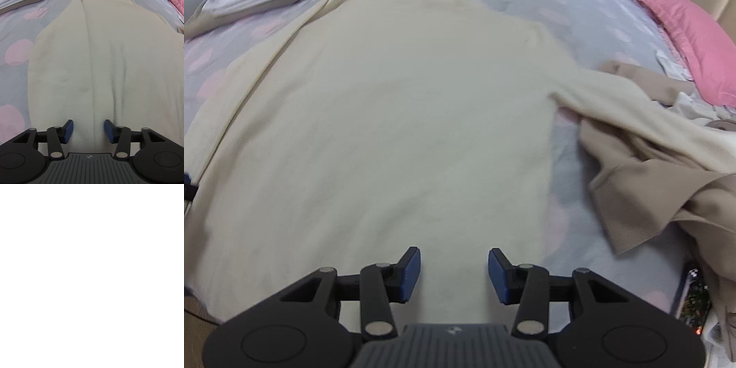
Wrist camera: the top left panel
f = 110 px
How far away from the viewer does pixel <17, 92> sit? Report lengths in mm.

163

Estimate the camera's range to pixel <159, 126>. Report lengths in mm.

174

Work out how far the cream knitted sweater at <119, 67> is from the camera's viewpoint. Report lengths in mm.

193

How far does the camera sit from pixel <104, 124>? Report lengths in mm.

153

